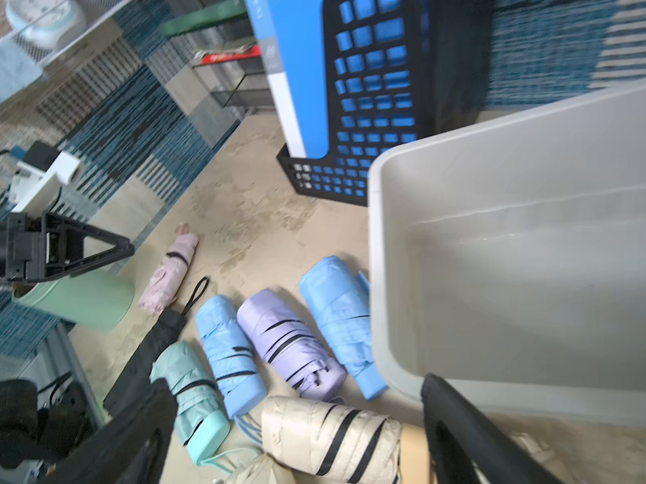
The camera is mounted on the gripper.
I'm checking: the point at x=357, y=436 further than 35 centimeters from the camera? No.
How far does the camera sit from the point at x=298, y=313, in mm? ~399 millimeters.
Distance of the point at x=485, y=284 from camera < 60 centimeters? Yes.
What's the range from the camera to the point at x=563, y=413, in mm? ~148 millimeters.
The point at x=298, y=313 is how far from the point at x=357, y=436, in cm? ~17.4 centimeters.
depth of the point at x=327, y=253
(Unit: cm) ~43.5 centimeters.
